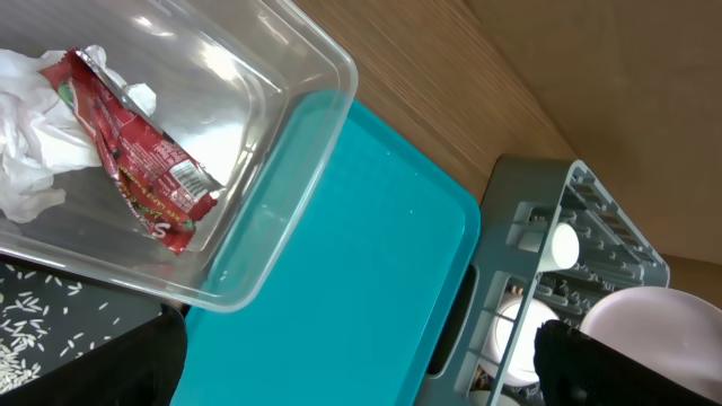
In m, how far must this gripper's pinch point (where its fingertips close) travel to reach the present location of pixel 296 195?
0.158

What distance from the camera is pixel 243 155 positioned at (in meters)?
0.312

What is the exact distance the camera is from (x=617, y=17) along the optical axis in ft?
1.263

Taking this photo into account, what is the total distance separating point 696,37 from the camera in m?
0.368

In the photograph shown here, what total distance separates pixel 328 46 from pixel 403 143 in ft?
0.574

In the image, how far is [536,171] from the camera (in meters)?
0.477

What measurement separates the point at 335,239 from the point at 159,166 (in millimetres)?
179

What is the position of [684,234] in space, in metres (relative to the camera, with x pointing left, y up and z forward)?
(-0.671, -0.062, 0.756)

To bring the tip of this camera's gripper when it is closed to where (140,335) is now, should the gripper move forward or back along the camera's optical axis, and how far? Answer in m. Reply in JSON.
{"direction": "back", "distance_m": 0.018}

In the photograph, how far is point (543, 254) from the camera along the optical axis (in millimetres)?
429

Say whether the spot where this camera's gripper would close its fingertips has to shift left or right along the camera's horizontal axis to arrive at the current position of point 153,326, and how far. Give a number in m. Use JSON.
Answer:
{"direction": "left", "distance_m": 0.046}

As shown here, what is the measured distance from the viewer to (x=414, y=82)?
42.2 centimetres

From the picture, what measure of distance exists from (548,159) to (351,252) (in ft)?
0.960

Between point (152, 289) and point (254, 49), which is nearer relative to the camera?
point (152, 289)

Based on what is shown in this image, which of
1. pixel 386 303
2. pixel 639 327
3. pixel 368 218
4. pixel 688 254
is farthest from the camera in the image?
pixel 688 254

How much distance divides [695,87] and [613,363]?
0.517 metres

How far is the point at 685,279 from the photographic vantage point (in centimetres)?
88.7

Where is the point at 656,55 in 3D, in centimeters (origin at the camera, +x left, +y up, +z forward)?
(-32.8, 16.7, 40.6)

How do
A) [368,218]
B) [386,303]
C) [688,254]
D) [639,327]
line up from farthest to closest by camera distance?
[688,254]
[639,327]
[386,303]
[368,218]

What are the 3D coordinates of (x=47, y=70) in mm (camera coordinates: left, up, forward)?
(171, 73, 197)

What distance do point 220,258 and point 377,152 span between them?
19.2 cm

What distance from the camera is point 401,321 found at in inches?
17.49

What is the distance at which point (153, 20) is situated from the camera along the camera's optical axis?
0.266m

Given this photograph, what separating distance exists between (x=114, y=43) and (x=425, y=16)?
12.46 inches

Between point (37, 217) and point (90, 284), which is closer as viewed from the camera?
point (37, 217)

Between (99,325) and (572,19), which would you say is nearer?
(99,325)

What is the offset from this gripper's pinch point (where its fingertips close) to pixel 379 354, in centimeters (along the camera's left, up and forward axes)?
(-2.1, -14.3, 33.4)
